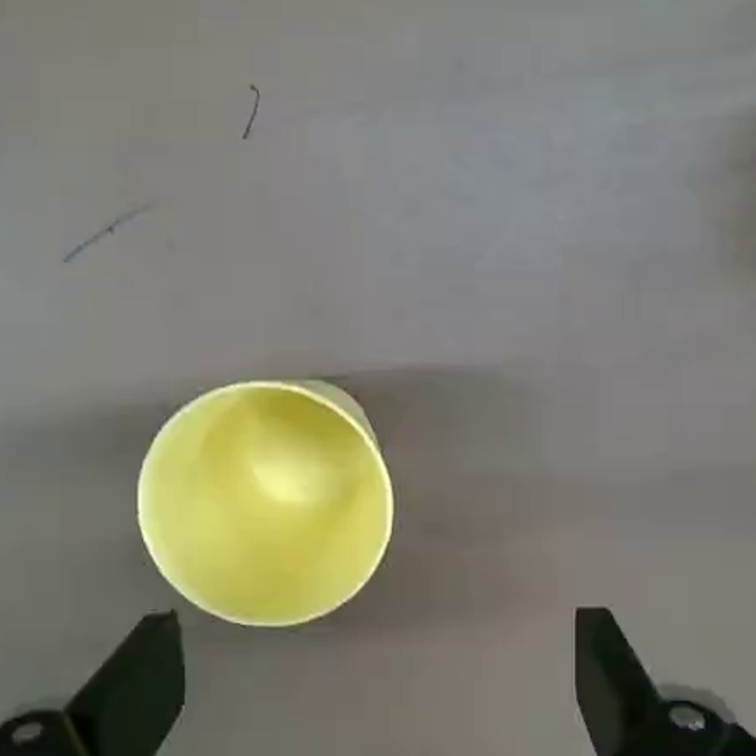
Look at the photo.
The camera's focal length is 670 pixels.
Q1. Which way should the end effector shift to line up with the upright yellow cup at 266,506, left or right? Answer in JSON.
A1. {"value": "left"}

